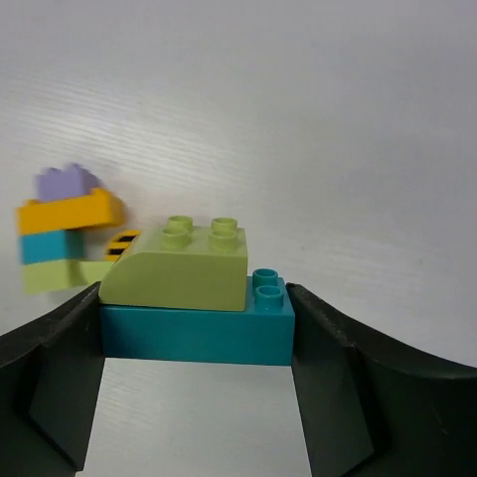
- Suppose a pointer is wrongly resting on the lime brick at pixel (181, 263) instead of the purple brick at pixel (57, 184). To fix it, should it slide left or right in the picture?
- left
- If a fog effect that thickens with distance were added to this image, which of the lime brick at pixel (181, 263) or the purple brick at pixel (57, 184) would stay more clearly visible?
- the lime brick
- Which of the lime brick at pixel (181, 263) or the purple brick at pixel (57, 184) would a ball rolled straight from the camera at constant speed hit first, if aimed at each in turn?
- the lime brick
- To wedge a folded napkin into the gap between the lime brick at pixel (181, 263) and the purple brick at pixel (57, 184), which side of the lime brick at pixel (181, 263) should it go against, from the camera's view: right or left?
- left
